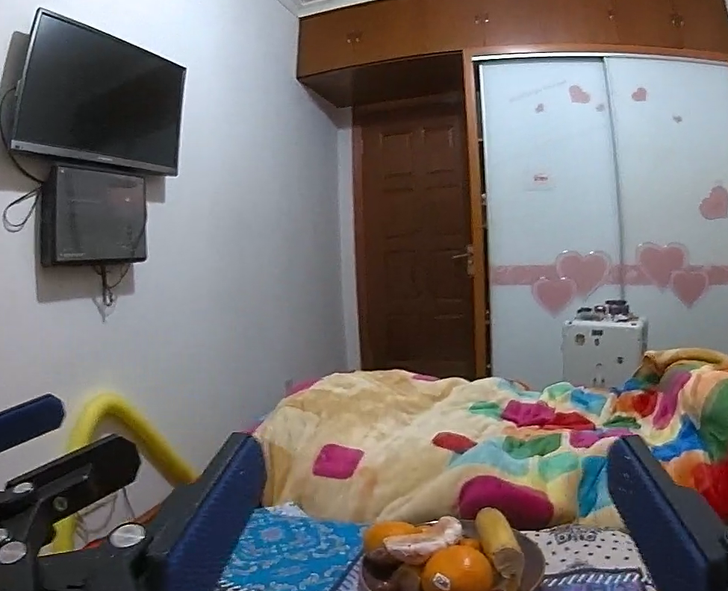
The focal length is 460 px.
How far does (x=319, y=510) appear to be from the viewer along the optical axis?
778 millimetres

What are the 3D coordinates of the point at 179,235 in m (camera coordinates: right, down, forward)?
(-0.738, -0.241, 1.729)

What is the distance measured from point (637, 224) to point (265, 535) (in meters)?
2.16

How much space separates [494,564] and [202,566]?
372mm

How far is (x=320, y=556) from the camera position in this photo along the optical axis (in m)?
0.49

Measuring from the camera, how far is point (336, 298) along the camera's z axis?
3130 millimetres

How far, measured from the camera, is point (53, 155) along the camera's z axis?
107.0cm

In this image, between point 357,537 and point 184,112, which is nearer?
point 357,537

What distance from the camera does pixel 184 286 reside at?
5.776 ft

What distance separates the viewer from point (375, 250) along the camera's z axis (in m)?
3.13

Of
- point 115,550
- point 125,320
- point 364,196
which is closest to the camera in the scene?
point 115,550

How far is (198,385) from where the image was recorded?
5.918ft

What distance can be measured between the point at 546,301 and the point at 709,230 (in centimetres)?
94.7

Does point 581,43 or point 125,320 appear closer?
point 125,320

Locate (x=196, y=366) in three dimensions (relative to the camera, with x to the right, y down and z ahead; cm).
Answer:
(-69.4, 27.8, 180.1)

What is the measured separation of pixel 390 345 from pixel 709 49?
2748 mm

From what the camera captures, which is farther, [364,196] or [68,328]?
[364,196]

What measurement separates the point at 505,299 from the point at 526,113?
990 millimetres

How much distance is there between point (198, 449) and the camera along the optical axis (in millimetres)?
1748

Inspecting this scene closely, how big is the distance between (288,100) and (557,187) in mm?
1577

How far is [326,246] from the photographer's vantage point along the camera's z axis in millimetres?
3004

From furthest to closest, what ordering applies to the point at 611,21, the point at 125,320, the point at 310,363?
the point at 310,363, the point at 611,21, the point at 125,320

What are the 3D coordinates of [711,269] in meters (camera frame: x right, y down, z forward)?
(1.705, -0.157, 1.814)
